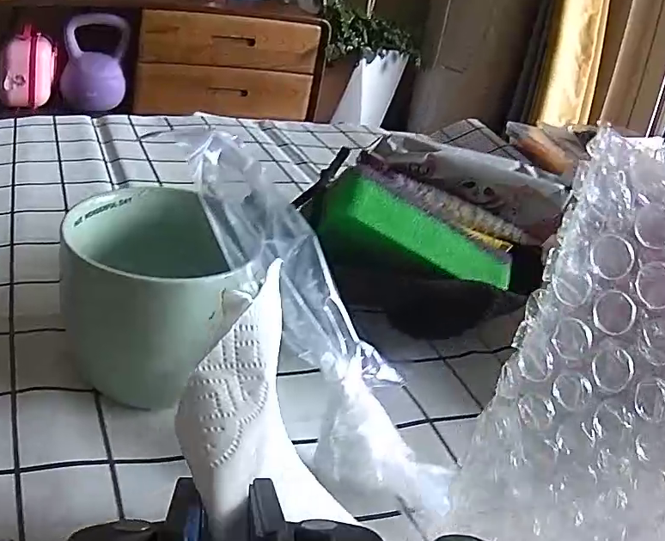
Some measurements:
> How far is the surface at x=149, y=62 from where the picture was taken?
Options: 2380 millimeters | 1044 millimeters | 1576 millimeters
1576 millimeters
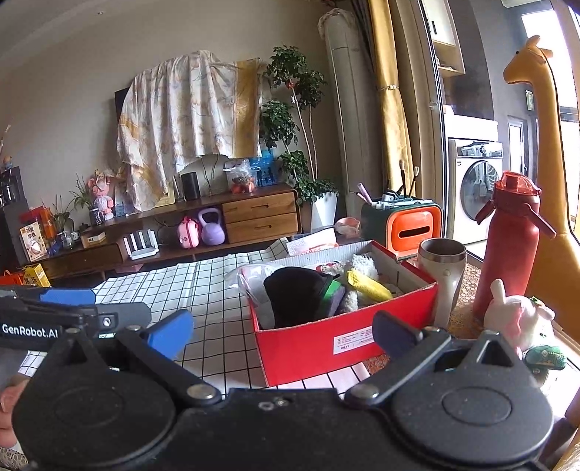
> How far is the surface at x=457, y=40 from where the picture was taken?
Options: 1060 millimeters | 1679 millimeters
1679 millimeters
